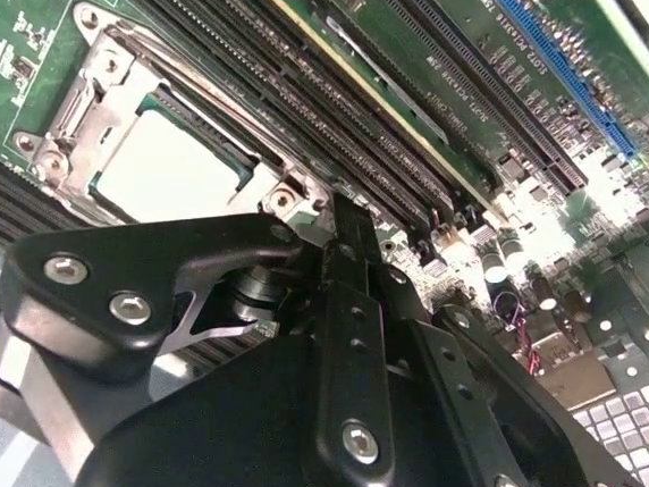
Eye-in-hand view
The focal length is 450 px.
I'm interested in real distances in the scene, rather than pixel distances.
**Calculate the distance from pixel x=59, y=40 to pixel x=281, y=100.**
Somewhere around 7.4 cm.

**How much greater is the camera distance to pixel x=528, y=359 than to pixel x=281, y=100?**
Something like 3.6 cm.

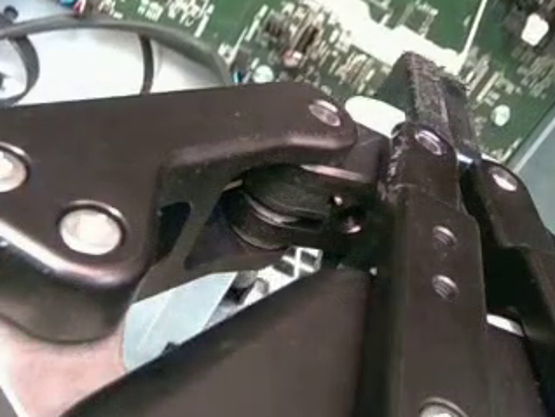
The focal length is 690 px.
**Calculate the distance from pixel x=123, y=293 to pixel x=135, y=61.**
Somewhere around 24.8 cm.

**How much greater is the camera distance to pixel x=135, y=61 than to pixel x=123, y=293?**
Something like 23.3 cm.

